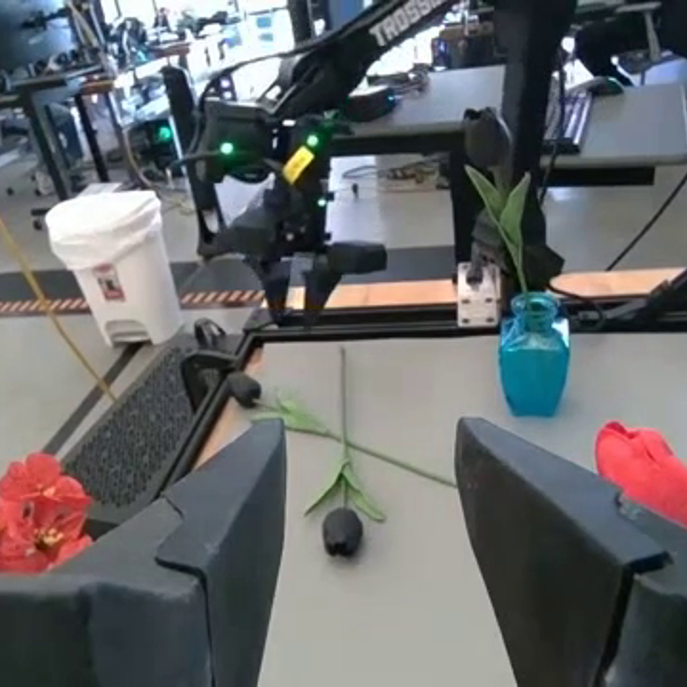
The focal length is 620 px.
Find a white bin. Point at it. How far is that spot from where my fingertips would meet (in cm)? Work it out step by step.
Where the fingertips would meet: pixel (373, 457), depth ≈ 11.0 cm
White bin: pixel (105, 226), depth ≈ 232.3 cm
Ahead = object depth - fingertip depth = 232.3 - 11.0 = 221.3 cm
Right of the fingertips ≈ -80.2 cm
Down from the fingertips ≈ -48.4 cm
Distance = √(ahead² + right² + down²) = √(221.3² + (-80.2)² + (-48.4)²) = 240.3 cm
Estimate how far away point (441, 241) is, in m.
3.03
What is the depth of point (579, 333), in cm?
76.1
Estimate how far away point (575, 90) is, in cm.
149.3
